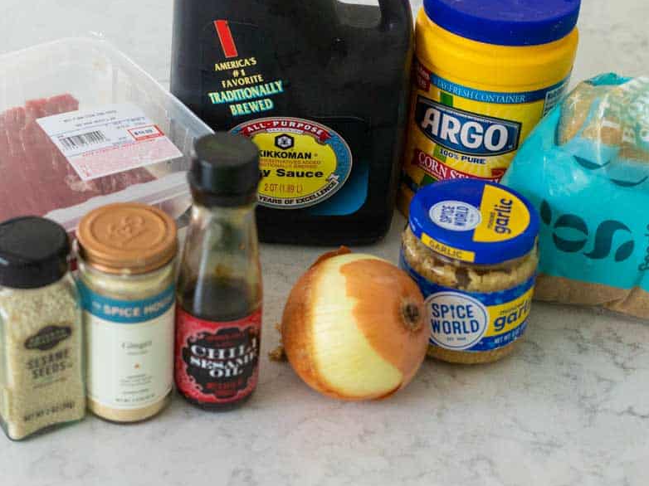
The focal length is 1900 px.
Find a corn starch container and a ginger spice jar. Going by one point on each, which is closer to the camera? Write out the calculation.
Corn starch container: pixel (485, 65), depth ≈ 105.6 cm
Ginger spice jar: pixel (128, 308), depth ≈ 94.4 cm
Comparison: 94.4 < 105.6
Closer: ginger spice jar
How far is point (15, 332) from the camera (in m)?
0.936
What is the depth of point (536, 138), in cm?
106.0
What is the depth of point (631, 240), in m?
1.048
